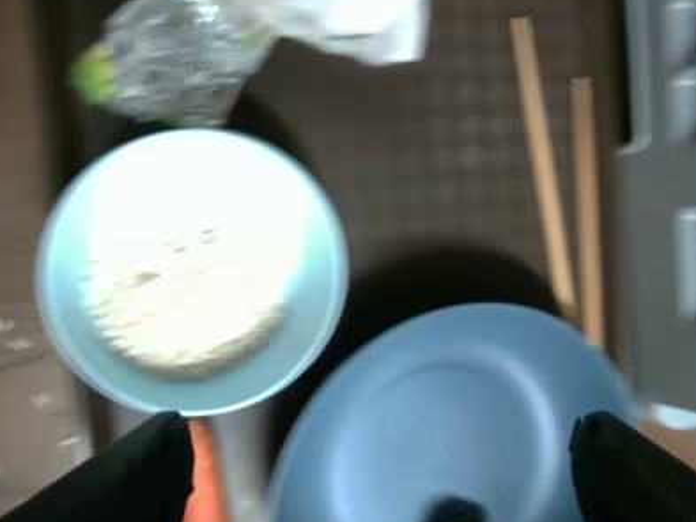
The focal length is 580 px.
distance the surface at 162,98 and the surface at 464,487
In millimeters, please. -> Roughly 261 mm.
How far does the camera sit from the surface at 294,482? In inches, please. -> It's roughly 10.7 in from the lens.
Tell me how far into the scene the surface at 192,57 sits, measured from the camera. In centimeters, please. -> Maybe 25.3 cm.
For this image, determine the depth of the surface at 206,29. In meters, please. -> I'd say 0.254 m.
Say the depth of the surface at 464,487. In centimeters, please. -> The camera is 32.9 cm from the surface at 464,487.
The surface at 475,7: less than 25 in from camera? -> yes
